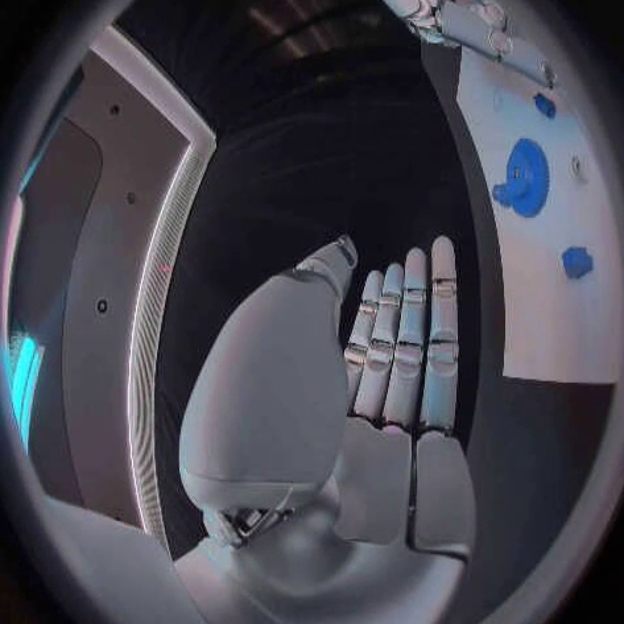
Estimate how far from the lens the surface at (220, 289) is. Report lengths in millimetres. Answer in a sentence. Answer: From the lens, the surface at (220, 289) is about 817 millimeters away.
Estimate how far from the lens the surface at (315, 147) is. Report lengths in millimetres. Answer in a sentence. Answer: From the lens, the surface at (315, 147) is about 728 millimeters away.
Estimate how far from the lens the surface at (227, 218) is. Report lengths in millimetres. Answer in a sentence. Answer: From the lens, the surface at (227, 218) is about 912 millimeters away.
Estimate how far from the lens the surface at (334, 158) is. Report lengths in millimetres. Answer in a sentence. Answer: From the lens, the surface at (334, 158) is about 670 millimeters away.
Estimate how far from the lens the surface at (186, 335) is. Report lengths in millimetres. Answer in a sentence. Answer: From the lens, the surface at (186, 335) is about 896 millimeters away.
